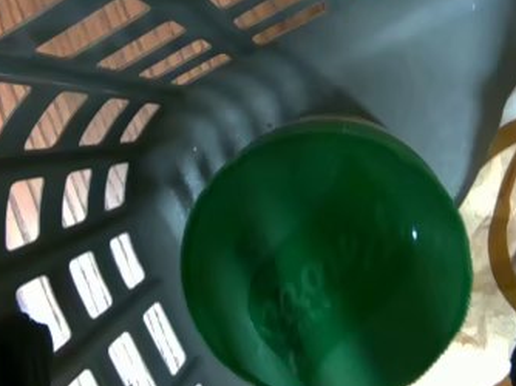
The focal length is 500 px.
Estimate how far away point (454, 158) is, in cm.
18.9
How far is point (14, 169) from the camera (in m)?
0.127
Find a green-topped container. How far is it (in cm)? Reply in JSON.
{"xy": [328, 250], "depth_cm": 11.3}
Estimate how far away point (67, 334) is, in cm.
14.5
